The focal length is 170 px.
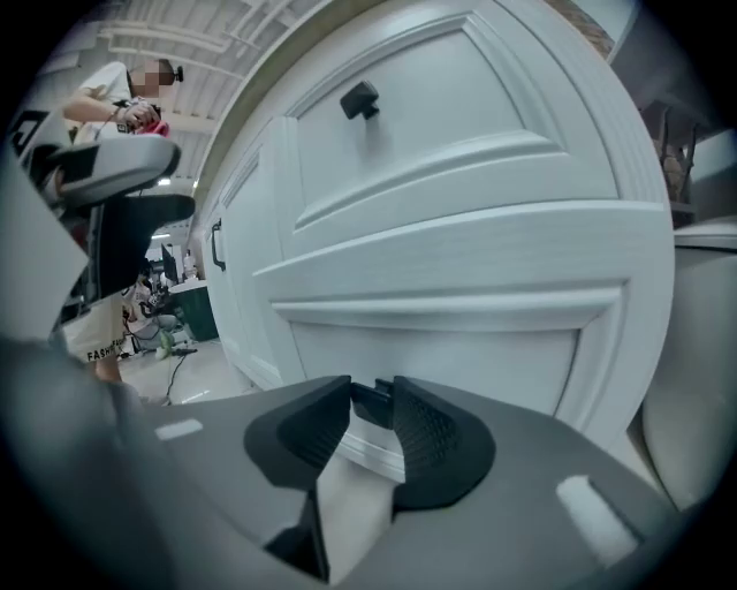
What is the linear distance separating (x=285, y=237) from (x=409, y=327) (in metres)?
0.164

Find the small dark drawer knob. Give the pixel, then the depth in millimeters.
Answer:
(371, 399), 110 millimeters

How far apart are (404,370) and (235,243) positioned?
1.193 ft

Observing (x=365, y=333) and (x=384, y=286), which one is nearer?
(x=384, y=286)

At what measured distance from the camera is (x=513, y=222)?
72mm

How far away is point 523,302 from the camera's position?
7.7cm

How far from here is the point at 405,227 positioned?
0.105 meters

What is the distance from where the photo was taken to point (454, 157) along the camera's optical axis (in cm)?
8.2

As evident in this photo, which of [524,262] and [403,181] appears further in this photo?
[403,181]

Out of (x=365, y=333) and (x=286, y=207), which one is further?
(x=286, y=207)

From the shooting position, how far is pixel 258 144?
18.8cm

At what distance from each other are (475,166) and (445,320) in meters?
0.094

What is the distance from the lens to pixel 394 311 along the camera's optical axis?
0.405ft

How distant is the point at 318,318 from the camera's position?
170mm

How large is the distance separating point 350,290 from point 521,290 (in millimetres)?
116

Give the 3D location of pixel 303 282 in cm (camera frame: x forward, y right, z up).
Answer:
(17.1, -6.8, 1.0)

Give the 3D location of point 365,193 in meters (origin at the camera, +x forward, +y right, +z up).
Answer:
(0.118, -0.003, 0.073)

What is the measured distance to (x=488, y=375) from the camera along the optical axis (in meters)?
0.097
